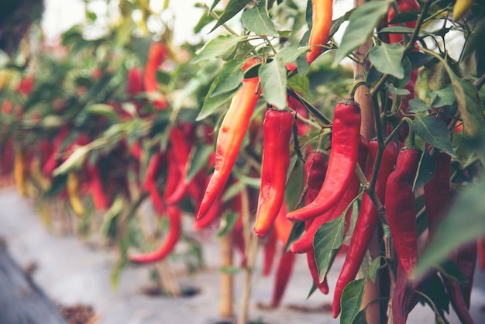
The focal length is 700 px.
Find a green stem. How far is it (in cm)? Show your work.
Pixel: (310, 107)
Opposite edges: (287, 87), (330, 123)
Size in the image = √((330 - 287)² + (123 - 87)²) = 56 px
True size ≈ 4.7 cm
Depth = focal length · true size / size in the image = 700 · 4.7 / 56 = 58.8 cm
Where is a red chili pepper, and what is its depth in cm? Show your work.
Pixel: (365, 220)
Opposite edges: (334, 316), (390, 143)
Size in the image = √((390 - 334)² + (316 - 143)²) = 182 px
True size ≈ 14.6 cm
Depth = focal length · true size / size in the image = 700 · 14.6 / 182 = 56.2 cm
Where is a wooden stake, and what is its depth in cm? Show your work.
Pixel: (226, 278)
Opposite edges: (226, 234), (226, 318)
Size in the image = 318 - 234 = 84 px
True size ≈ 13.0 cm
Depth = focal length · true size / size in the image = 700 · 13.0 / 84 = 108.3 cm
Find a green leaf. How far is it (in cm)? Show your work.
Pixel: (468, 105)
Opposite edges: (450, 68), (479, 136)
Size in the image = √((479 - 450)² + (136 - 68)²) = 74 px
True size ≈ 4.9 cm
Depth = focal length · true size / size in the image = 700 · 4.9 / 74 = 46.4 cm
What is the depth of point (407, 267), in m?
0.54
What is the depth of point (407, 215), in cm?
53.6
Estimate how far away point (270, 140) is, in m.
0.56
